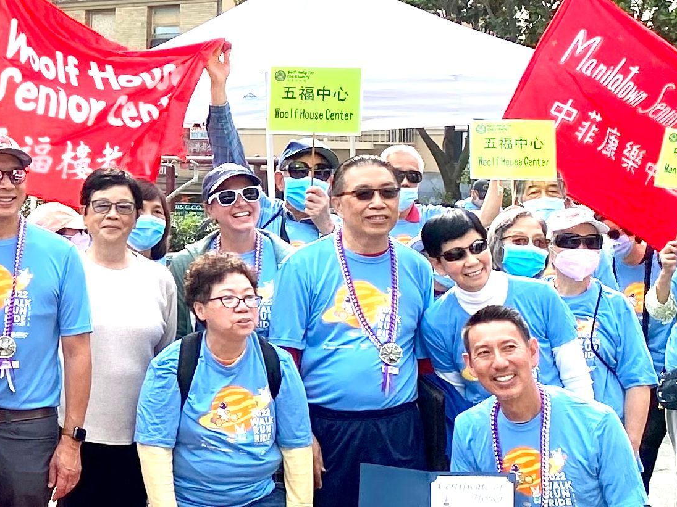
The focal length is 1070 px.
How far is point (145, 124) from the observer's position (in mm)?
6232

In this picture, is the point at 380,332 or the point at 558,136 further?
the point at 558,136

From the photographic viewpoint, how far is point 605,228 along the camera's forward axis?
497 centimetres

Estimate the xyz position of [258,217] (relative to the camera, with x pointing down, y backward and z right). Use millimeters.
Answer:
(-176, -5183, -389)

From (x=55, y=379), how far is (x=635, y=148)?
3.67m

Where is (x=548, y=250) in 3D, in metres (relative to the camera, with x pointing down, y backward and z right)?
(-0.02, -5.03, 0.99)

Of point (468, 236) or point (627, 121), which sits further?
point (627, 121)

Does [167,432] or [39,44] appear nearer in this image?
[167,432]

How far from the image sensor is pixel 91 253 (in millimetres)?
4479

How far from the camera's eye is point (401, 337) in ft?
13.7

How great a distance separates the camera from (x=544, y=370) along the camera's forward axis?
4222 mm

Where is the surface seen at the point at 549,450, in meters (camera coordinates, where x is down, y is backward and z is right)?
(0.65, -3.54, 0.70)

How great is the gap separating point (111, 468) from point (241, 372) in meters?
0.96

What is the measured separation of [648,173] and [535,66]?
0.99 metres

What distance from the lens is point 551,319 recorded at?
4.23 metres

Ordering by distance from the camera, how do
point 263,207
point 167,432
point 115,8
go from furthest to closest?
point 115,8, point 263,207, point 167,432

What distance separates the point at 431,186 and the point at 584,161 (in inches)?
910

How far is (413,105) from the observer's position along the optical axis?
8391 mm

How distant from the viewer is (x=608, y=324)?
15.6 feet

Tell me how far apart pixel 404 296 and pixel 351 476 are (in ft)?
2.43

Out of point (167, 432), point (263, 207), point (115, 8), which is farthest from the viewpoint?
point (115, 8)

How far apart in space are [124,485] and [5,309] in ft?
3.26

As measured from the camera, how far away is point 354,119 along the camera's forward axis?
5.97 meters
